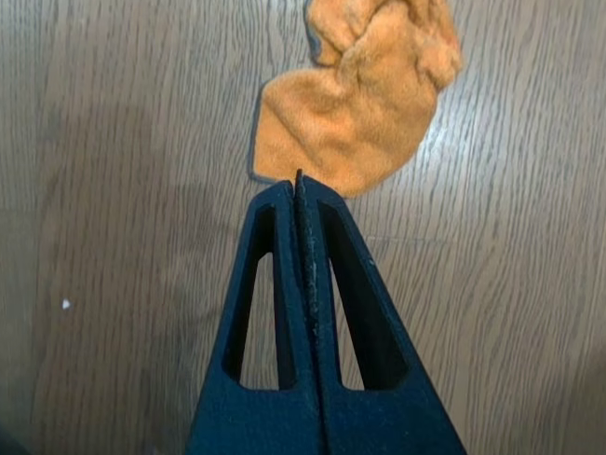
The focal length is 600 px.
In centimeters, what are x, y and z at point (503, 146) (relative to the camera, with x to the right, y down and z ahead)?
(17.2, -7.1, 53.8)

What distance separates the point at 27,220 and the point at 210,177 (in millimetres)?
171

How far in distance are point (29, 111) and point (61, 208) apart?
9.0cm

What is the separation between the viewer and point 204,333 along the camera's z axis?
542 mm

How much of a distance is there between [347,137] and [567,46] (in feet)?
0.683

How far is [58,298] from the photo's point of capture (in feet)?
1.725

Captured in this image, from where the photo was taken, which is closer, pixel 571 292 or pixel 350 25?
pixel 350 25

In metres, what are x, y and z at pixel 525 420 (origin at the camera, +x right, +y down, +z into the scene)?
(0.205, 0.181, 0.576)

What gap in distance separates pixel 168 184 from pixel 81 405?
22.6 centimetres

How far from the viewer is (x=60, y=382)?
1.764 feet

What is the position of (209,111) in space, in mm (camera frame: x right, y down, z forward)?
(-84, -101, 511)

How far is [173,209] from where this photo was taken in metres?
0.522

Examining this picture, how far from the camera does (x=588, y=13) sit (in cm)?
53.1

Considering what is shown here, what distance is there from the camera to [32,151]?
0.504m

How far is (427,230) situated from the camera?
0.543 metres

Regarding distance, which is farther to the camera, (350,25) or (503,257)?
(503,257)

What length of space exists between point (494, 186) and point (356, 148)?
0.131 m

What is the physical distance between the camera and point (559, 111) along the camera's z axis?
539mm

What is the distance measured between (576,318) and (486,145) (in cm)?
17.9

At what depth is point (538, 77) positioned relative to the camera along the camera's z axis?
0.533 meters
